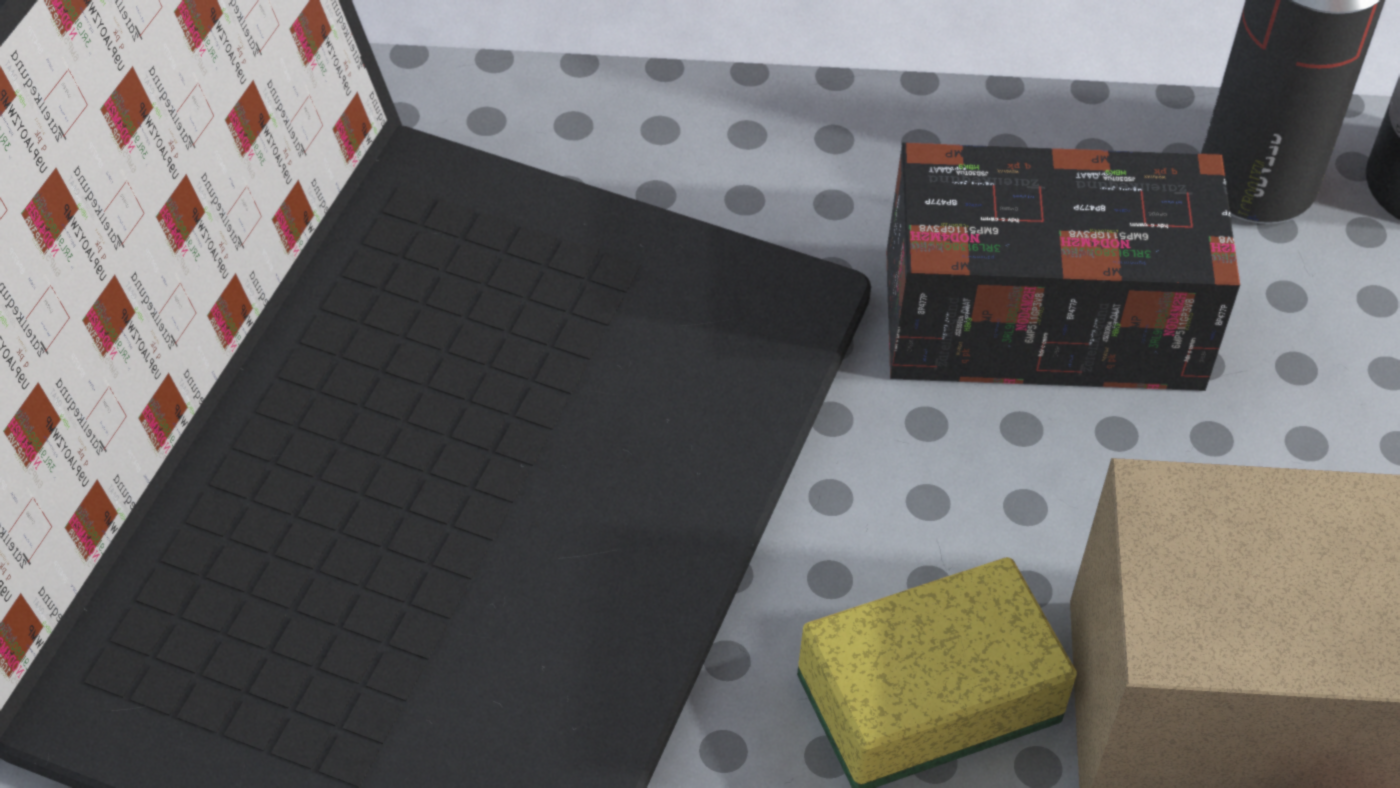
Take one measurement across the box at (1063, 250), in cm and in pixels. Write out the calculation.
Physical span ≈ 9.6 cm
Opposite edges: (1058, 385), (1067, 149)
Span in pixels = √((1067 - 1058)² + (385 - 149)²) = 236 px
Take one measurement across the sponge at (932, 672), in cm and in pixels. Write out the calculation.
Physical span ≈ 9.1 cm
Opposite edges: (816, 714), (1053, 630)
Span in pixels = √((1053 - 816)² + (714 - 630)²) = 251 px
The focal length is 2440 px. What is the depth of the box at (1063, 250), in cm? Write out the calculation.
Distance from the camera = focal length · physical span / span in pixels = 2440 · 9.6 / 236 = 99.3 cm
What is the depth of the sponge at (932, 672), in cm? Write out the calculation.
Distance from the camera = focal length · physical span / span in pixels = 2440 · 9.1 / 251 = 88.5 cm
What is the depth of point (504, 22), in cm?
212.3
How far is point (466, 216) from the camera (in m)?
1.031
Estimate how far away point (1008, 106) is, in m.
1.097
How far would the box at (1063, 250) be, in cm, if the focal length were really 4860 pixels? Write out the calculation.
Distance from the camera = focal length · physical span / span in pixels = 4860 · 9.6 / 236 = 197.7 cm
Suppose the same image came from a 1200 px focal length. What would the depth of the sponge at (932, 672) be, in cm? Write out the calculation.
Distance from the camera = focal length · physical span / span in pixels = 1200 · 9.1 / 251 = 43.5 cm
